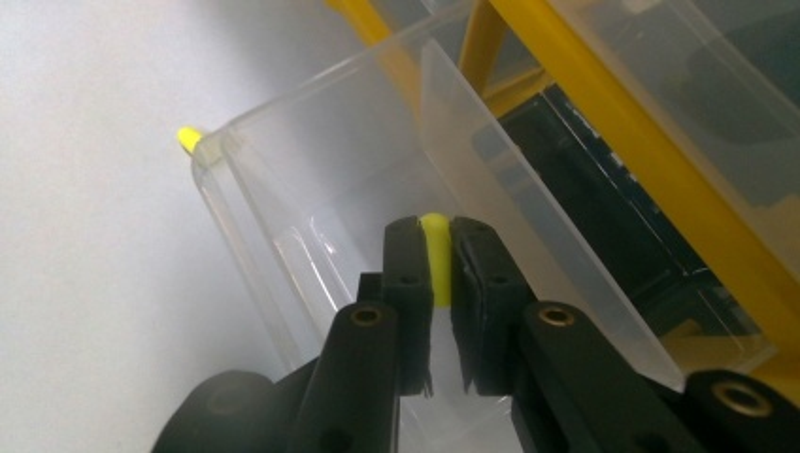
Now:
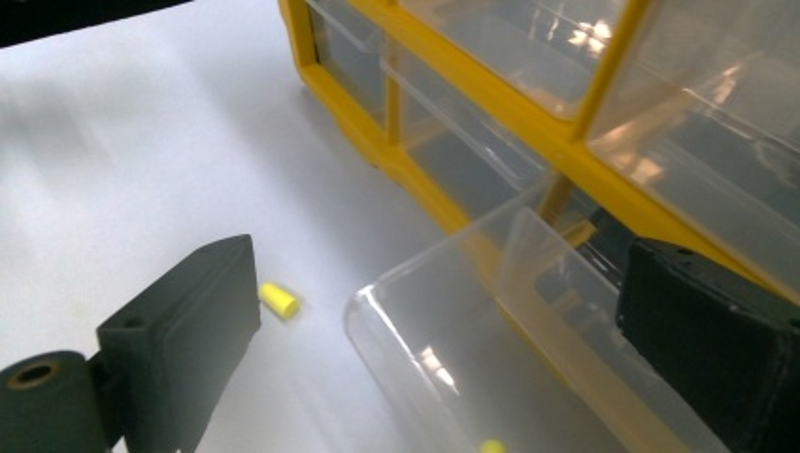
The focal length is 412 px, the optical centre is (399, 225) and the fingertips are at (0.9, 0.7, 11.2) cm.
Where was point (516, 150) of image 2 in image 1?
out of view
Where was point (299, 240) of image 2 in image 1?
[225, 80]
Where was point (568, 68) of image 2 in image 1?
out of view
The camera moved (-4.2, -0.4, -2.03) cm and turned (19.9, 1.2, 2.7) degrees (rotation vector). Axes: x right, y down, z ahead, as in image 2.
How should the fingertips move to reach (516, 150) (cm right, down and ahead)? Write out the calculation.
In image 1: out of view, so can't triangulate
Depth by eye: about 16.6 cm
Right of the camera = (x - centre x) * depth / focal length = (516 - 399) * 16.6 / 412 = 4.7 cm
Down from the camera = (y - centre y) * depth / focal length = (150 - 225) * 16.6 / 412 = -3.0 cm
Offset = (right, down, depth) - fingertips = (4.7, -3.0, 16.6) - (0.9, 0.7, 11.2) = (3.8, -3.7, 5.4) cm
Would closing now pinch that exact spot? no
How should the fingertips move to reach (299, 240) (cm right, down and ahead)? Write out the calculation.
In image 1: (225, 80)
Lens distortion: small
Without the rotation = (225, 80) rotated by (-19.9, -1.2, -2.7) degrees = (221, 236)
Parallax in x = 221 - 299 = -78 px
Pixels from centre = 221 - 399 = -178 px
Depth = (focal length * move right - pixels from centre * move ahead) / parallax = (412 * (-4.2) - (-178) * (-2.03)) / (-78) = (-1730.4 - 361.34) / (-78) = -2091.74 / (-78) = 26.8 cm
Right of the camera = (x - centre x) * depth / focal length = (299 - 399) * 26.8 / 412 = -6.5 cm
Down from the camera = (y - centre y) * depth / focal length = (240 - 225) * 26.8 / 412 = 1.0 cm
Offset = (right, down, depth) - fingertips = (-6.5, 1.0, 26.8) - (0.9, 0.7, 11.2) = (-7.4, 0.3, 15.6) cm
Would closing now pinch that exact spot? no
